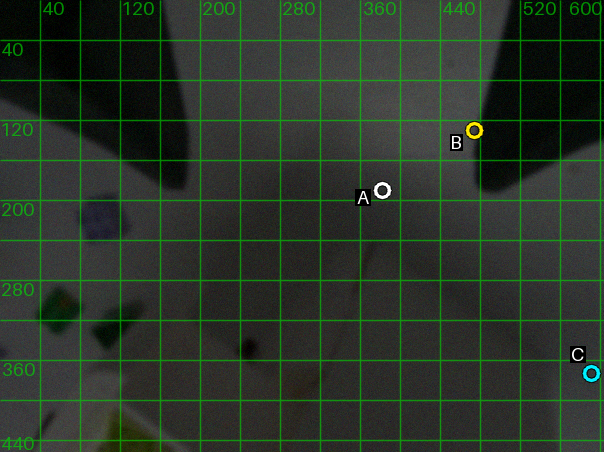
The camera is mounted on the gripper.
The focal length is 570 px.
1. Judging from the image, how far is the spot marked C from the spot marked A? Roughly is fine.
8 inches.
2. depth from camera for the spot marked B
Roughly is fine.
15 inches.
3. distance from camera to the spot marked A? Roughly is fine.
16 inches.
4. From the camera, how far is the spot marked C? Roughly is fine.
17 inches.
